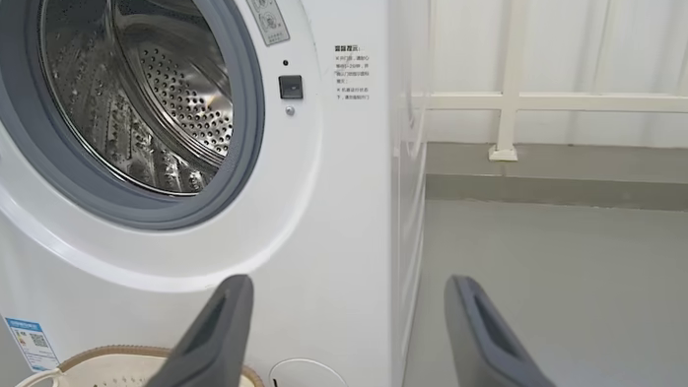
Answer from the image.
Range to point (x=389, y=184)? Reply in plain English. The distance from the camera to point (x=389, y=184) is 44.4 centimeters.
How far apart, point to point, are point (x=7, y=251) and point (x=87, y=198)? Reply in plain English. The straight-line distance between point (x=7, y=251) and point (x=87, y=198) is 15.6 centimeters.
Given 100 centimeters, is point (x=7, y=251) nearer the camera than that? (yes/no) yes
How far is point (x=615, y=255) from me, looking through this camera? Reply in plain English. Looking through the camera, point (x=615, y=255) is about 96.8 centimeters away.
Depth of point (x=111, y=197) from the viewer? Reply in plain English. Relative to the camera, point (x=111, y=197) sits at a depth of 55.7 centimeters.
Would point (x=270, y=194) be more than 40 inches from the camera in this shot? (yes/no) no
